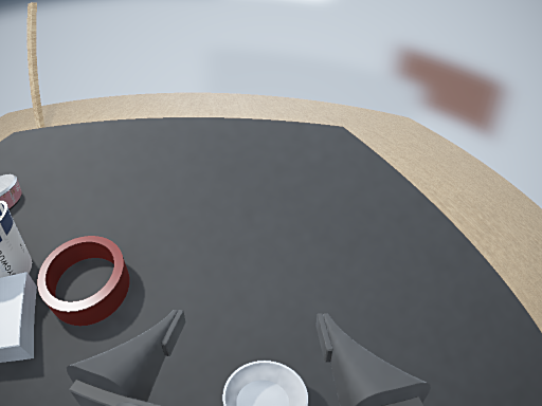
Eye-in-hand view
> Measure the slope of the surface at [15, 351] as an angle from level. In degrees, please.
89°
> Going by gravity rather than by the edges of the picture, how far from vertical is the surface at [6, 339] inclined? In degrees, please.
90°
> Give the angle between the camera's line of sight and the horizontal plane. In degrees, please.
33°
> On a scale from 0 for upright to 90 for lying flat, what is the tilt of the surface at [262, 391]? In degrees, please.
90°
